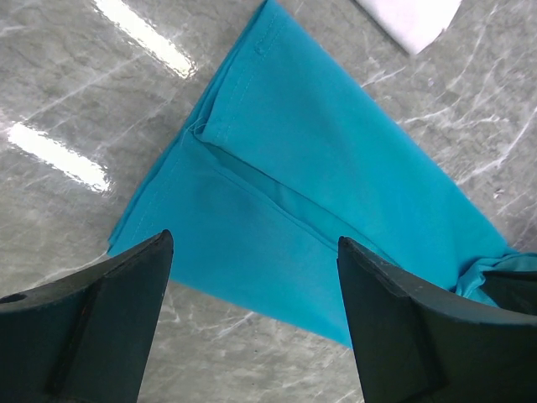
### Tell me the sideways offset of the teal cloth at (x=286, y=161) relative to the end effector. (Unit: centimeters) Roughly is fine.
right: 2 centimeters

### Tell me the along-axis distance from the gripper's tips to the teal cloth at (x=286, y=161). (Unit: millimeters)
114 millimeters

